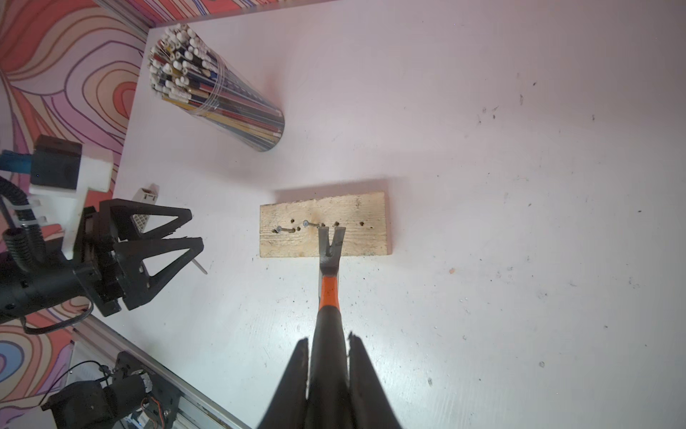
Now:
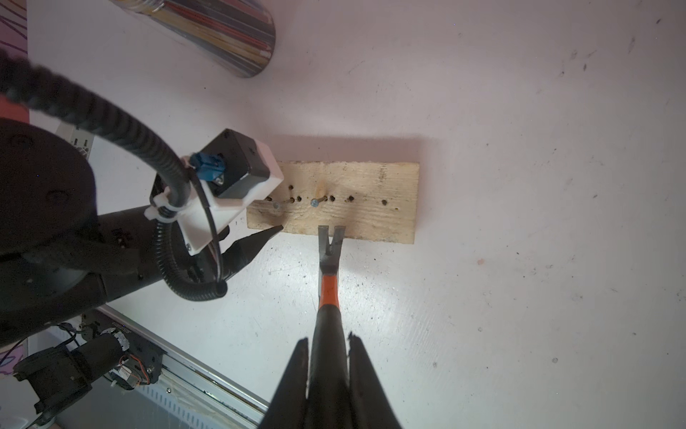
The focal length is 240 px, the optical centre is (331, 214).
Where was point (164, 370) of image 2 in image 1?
[179, 415]
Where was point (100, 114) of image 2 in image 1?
moved
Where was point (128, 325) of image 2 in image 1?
[154, 367]
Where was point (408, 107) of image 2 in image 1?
[377, 157]
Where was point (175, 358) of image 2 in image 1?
[191, 400]
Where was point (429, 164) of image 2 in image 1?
[397, 195]
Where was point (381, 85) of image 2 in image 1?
[356, 145]
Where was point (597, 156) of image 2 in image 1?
[521, 174]
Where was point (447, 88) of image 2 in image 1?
[402, 141]
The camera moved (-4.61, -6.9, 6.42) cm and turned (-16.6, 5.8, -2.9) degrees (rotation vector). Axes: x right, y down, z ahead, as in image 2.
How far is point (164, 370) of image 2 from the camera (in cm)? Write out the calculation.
Match in image 1: (179, 415)
Lens distortion: small, but non-square pixels can throw off triangulation
Estimated depth ≈ 44.5 cm
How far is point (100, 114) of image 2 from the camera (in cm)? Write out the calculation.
Match in image 1: it moved, so can't triangulate
Estimated depth ≈ 6.8 cm
